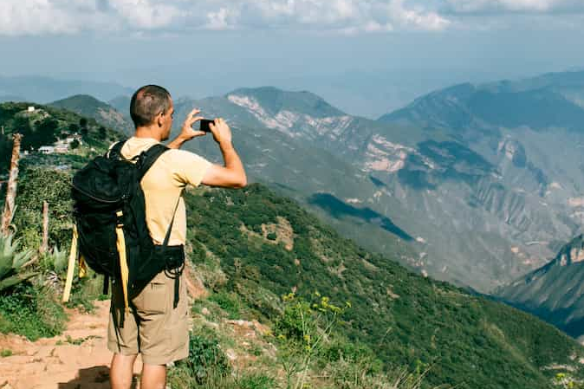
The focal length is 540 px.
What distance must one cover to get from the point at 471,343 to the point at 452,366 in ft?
33.1

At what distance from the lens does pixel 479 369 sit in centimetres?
5651

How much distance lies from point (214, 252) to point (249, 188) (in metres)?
35.9

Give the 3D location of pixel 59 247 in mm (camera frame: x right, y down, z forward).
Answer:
(-4976, 1126, 11851)

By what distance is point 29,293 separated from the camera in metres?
7.21

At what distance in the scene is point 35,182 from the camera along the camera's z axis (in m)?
23.0

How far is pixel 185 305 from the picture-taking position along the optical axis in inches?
143

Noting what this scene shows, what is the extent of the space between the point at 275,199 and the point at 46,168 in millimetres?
37212

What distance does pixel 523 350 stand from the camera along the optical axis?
74.5 meters

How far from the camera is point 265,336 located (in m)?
8.85

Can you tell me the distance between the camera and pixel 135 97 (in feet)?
11.4

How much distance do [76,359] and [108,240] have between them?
3264 millimetres

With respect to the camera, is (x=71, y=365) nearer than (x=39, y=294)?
Yes

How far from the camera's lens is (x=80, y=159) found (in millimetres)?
49542

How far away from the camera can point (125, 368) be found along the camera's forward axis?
3580mm

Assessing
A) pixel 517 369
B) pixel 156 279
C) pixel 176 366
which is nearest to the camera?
pixel 156 279

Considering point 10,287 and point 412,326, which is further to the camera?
point 412,326

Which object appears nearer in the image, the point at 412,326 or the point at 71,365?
the point at 71,365

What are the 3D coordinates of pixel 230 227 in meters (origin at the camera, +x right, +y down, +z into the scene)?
(-5.93, 3.21, 53.10)

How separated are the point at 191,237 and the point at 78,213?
34.2 m

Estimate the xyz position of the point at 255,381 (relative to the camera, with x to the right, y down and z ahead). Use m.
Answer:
(-0.28, 1.48, 4.32)

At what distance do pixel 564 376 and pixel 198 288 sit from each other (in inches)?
391

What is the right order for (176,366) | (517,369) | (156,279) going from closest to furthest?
(156,279) → (176,366) → (517,369)
